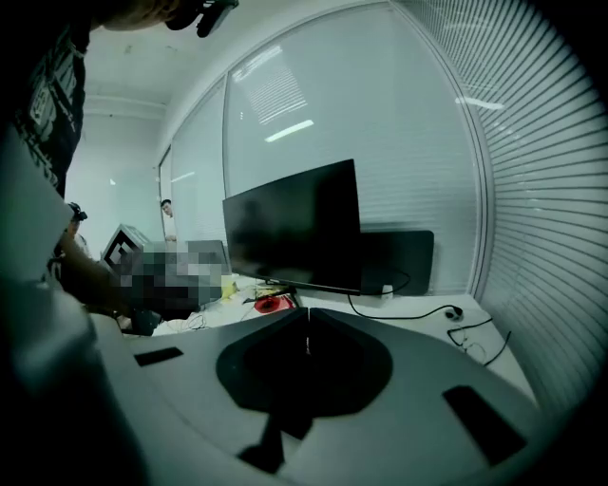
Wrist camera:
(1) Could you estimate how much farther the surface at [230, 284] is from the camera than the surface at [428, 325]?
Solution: approximately 12.6 inches
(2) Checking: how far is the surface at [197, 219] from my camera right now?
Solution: approximately 42.8 inches
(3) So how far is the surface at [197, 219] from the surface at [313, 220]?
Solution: approximately 47.5 inches
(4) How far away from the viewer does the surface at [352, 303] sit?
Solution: approximately 19.5 inches
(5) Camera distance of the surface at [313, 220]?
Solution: approximately 16.0 inches
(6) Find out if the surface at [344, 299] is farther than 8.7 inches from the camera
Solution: yes
